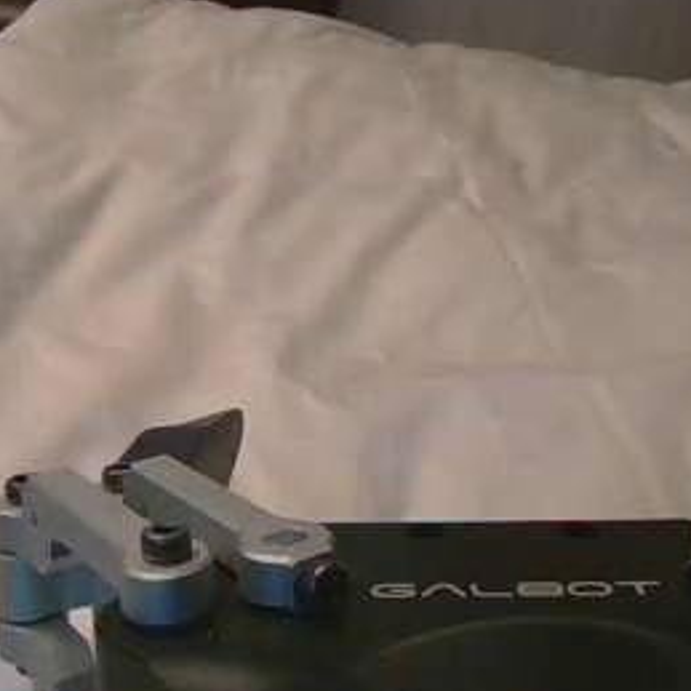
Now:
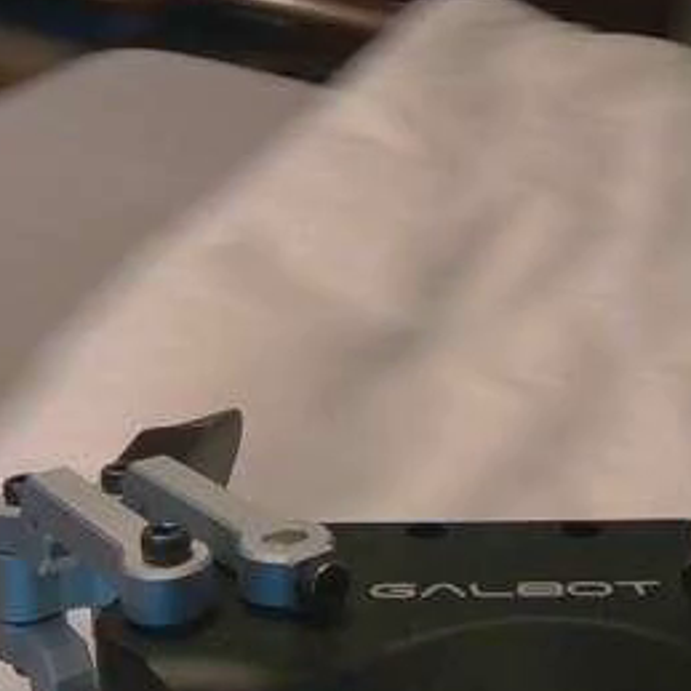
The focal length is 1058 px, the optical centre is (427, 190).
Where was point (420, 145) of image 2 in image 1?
[19, 134]
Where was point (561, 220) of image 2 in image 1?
[171, 194]
